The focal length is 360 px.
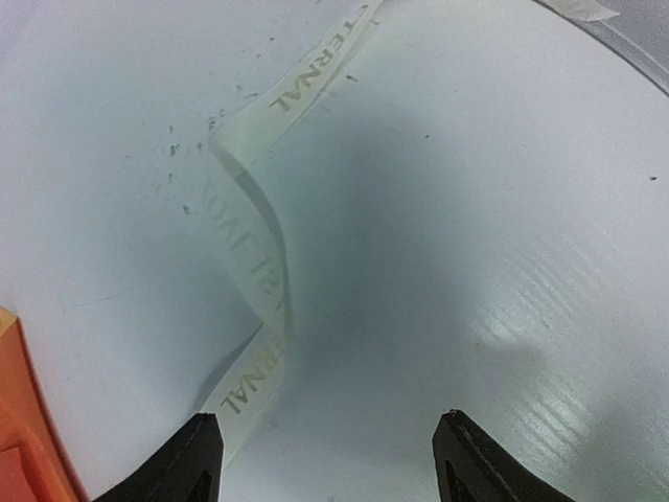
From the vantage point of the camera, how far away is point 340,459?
0.425ft

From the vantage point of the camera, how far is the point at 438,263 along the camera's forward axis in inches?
4.82

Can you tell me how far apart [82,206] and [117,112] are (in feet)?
0.206

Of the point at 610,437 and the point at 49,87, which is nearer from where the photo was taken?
the point at 610,437

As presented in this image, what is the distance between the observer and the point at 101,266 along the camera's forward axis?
179mm

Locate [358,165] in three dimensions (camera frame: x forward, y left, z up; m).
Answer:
(0.134, -0.012, 0.032)

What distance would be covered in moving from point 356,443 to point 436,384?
0.040 metres

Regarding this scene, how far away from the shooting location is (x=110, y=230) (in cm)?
17.8

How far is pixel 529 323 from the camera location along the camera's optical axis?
0.363 feet

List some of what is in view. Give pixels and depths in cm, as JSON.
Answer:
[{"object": "twisted printed ribbon", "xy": [256, 261], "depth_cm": 14.5}]

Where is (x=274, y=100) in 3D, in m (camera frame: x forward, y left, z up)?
(0.147, 0.023, 0.066)

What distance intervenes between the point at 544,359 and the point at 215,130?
0.167 m

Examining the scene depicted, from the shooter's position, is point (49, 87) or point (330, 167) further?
point (49, 87)

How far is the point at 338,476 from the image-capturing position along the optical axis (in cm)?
12.9

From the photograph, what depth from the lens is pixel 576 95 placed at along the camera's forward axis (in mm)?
107

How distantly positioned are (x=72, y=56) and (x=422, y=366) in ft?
1.087

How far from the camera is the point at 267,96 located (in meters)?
0.148
